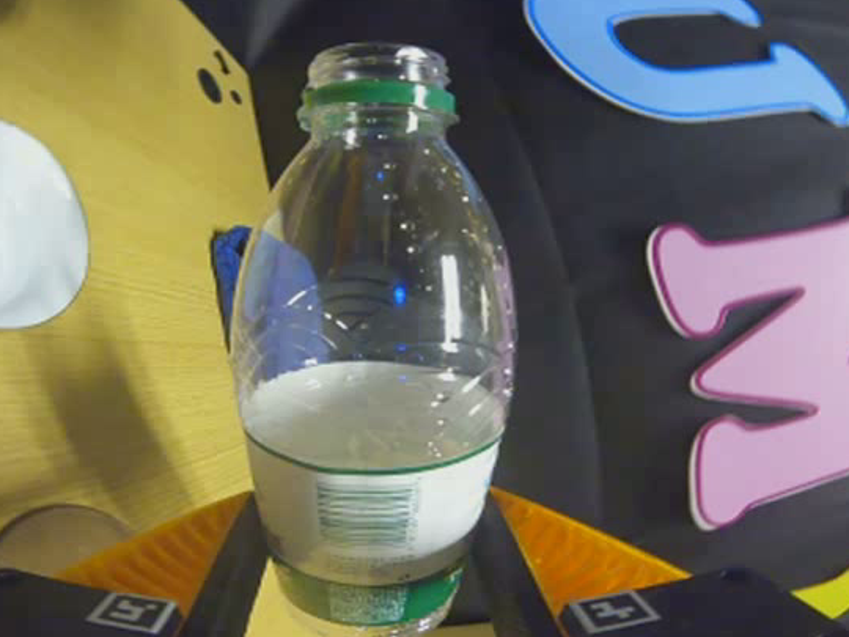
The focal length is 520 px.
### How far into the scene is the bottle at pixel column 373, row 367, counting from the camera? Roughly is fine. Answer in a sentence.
The distance between the lens and the bottle at pixel column 373, row 367 is 10 cm.

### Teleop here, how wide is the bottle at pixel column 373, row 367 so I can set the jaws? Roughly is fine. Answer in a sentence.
The physical width of the bottle at pixel column 373, row 367 comes out to 6 cm.

